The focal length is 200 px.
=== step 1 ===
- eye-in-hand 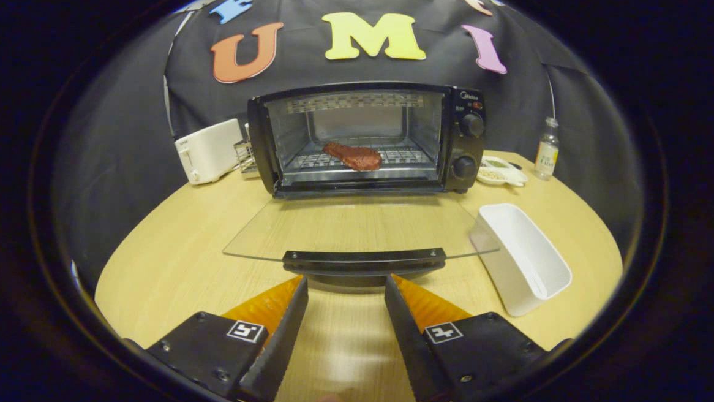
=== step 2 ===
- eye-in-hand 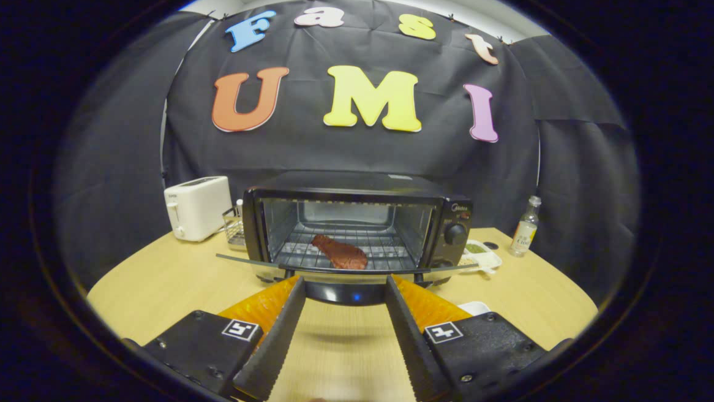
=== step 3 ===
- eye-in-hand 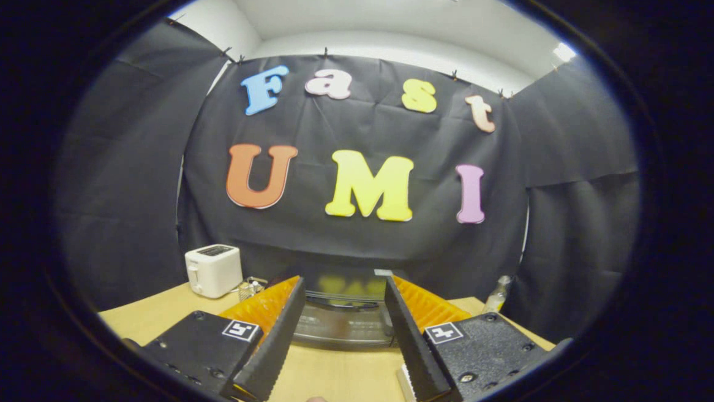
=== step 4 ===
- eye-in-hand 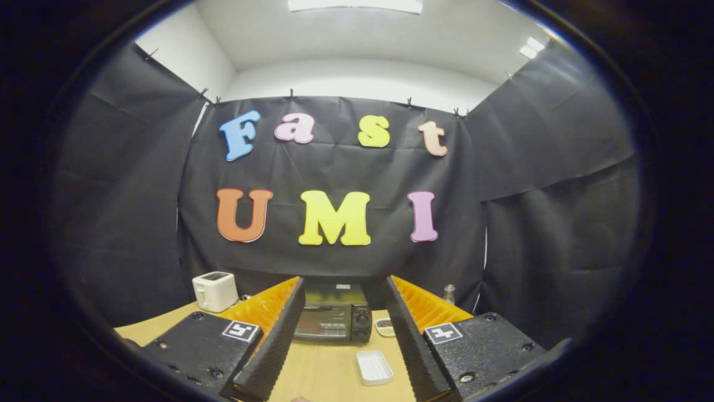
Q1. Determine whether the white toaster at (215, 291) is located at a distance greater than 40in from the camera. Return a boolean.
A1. False

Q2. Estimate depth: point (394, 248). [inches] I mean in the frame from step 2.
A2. 15.2

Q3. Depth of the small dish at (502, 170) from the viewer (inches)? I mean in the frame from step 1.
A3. 14.2

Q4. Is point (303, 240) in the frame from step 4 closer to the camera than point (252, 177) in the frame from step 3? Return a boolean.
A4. False

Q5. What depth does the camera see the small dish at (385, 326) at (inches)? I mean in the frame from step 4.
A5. 23.3

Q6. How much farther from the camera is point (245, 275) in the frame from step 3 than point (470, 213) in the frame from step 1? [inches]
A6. 16.3

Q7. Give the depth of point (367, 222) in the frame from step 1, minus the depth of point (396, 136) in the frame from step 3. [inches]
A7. -22.4

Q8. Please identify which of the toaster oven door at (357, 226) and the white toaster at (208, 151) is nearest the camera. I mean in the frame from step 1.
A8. toaster oven door

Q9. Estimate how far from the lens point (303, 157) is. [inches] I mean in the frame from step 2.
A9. 25.0

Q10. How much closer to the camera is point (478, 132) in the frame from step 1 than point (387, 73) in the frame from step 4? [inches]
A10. 50.3

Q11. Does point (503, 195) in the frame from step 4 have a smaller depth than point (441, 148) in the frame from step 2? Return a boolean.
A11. False

